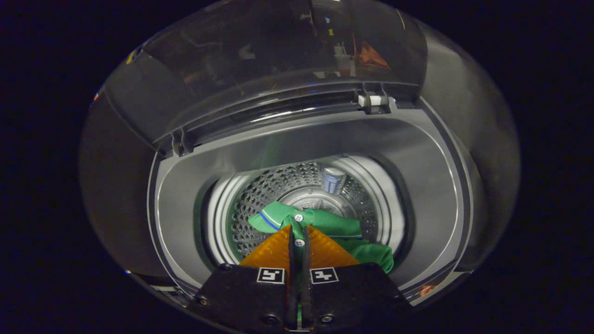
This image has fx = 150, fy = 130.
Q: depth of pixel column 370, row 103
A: Around 0.125 meters.
